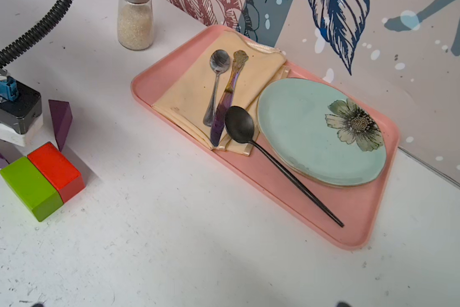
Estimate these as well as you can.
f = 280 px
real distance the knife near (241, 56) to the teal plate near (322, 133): 19.5 cm
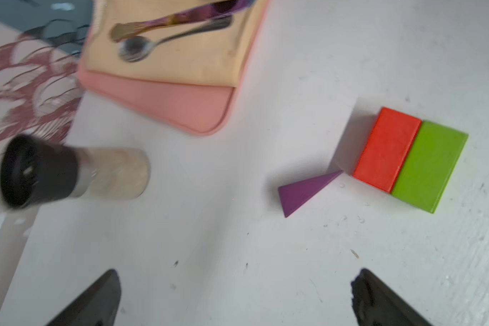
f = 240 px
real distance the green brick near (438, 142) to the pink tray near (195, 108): 23.6 cm
